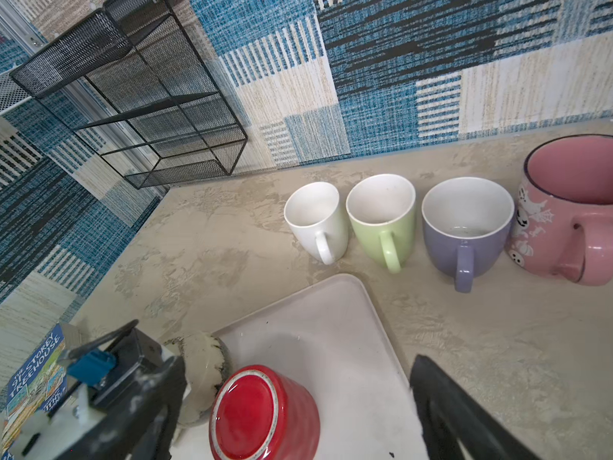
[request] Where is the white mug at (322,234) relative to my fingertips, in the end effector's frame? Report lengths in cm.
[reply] right: 3 centimetres / down: 7 centimetres / forward: 23 centimetres
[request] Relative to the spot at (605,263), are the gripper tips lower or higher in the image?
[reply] lower
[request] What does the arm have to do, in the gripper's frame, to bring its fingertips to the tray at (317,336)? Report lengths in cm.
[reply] right: 3 centimetres / down: 19 centimetres / forward: 18 centimetres
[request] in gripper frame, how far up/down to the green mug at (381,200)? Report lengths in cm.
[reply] down: 4 centimetres
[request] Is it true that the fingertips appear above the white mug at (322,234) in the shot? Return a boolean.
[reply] false
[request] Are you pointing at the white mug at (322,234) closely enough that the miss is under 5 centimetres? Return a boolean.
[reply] false
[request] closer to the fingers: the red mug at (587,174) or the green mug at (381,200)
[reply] the green mug
